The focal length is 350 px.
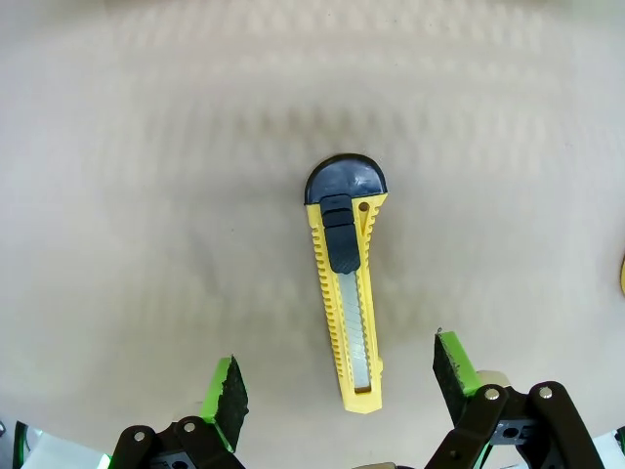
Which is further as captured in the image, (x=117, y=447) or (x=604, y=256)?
(x=604, y=256)

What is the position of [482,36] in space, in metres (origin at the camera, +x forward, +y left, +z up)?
(0.139, -0.084, 0.098)

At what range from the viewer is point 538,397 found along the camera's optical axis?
0.258ft

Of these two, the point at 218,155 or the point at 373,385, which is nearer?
the point at 218,155

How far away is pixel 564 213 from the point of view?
0.16 metres

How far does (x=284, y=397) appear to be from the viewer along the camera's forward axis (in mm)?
200

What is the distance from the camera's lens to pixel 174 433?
8.6cm

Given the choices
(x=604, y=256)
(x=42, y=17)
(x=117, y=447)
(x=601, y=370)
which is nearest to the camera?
(x=117, y=447)

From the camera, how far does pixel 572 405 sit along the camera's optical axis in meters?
0.07

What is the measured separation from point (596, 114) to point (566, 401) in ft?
0.54

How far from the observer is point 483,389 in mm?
90

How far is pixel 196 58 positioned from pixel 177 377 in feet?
0.60

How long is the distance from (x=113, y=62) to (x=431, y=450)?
317mm

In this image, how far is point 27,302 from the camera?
0.19m

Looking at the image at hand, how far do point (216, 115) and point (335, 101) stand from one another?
0.06 meters

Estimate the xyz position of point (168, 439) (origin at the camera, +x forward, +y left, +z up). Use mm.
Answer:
(85, 41, -59)

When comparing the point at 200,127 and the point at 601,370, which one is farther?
the point at 601,370

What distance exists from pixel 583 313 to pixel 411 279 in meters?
0.13

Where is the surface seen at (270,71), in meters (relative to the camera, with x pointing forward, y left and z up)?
(0.149, 0.019, 0.075)

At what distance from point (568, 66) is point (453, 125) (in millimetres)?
84

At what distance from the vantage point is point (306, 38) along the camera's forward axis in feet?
0.47

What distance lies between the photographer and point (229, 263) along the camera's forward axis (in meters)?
0.17

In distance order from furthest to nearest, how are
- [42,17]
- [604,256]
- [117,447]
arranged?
[604,256]
[42,17]
[117,447]
